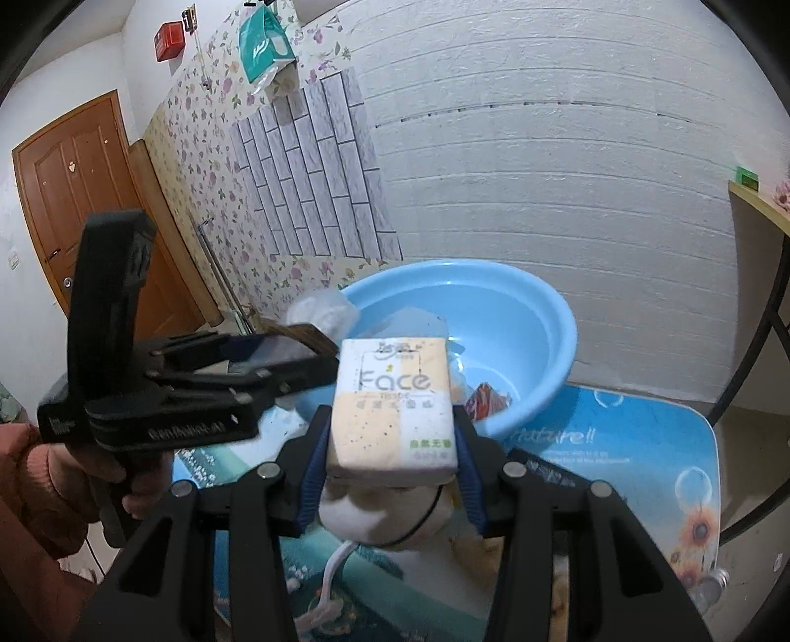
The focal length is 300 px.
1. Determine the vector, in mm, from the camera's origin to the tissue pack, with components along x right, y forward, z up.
(0, 113, -25)
